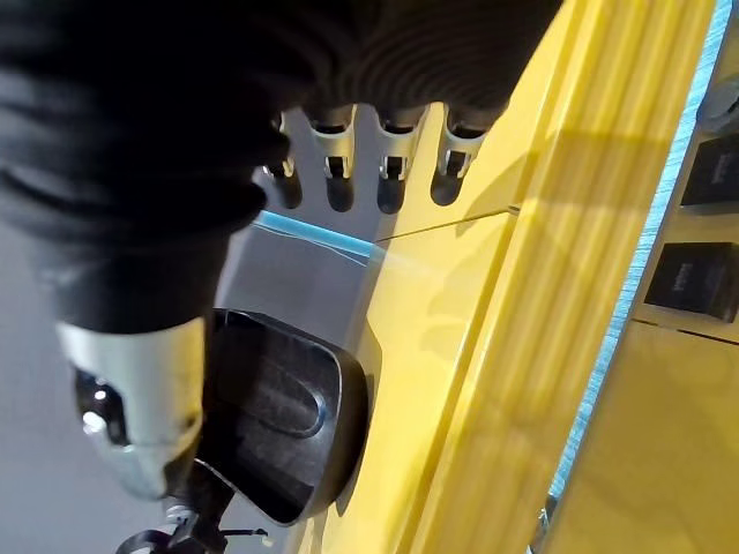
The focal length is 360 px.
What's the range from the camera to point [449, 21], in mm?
60
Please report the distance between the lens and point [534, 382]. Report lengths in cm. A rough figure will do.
15
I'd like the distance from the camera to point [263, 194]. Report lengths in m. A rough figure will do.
0.08
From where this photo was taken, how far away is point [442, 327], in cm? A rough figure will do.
17
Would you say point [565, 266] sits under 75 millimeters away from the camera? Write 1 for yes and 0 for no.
0
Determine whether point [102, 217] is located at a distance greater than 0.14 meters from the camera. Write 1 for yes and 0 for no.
0
